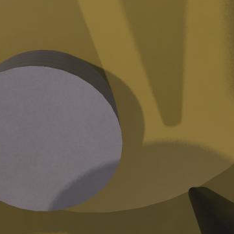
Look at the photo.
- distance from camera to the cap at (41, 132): 0.103 metres
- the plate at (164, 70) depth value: 0.120 metres
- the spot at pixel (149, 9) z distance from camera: 0.110 metres
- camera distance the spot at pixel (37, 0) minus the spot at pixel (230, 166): -0.033 metres
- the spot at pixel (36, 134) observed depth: 0.104 metres
